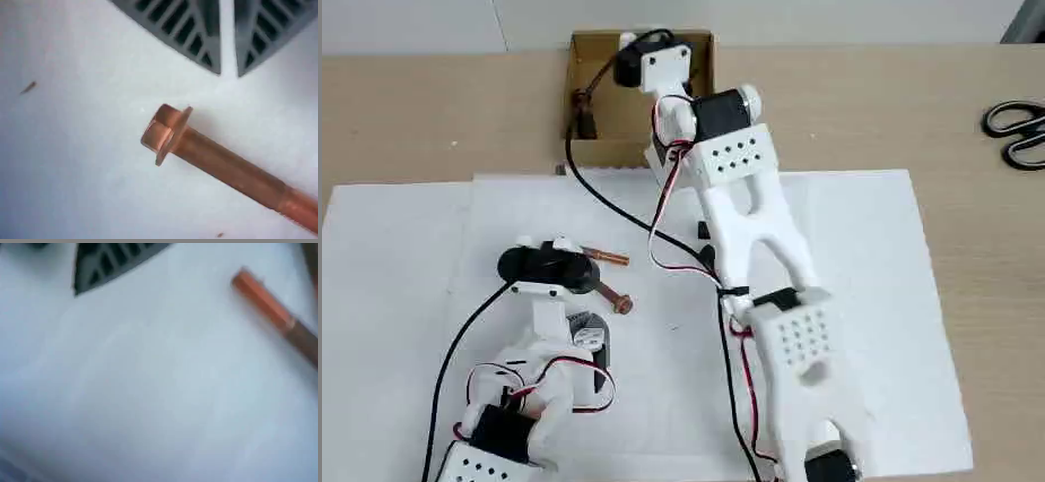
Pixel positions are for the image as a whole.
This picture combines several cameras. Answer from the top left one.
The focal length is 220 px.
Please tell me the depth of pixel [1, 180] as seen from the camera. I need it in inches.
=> 6.3
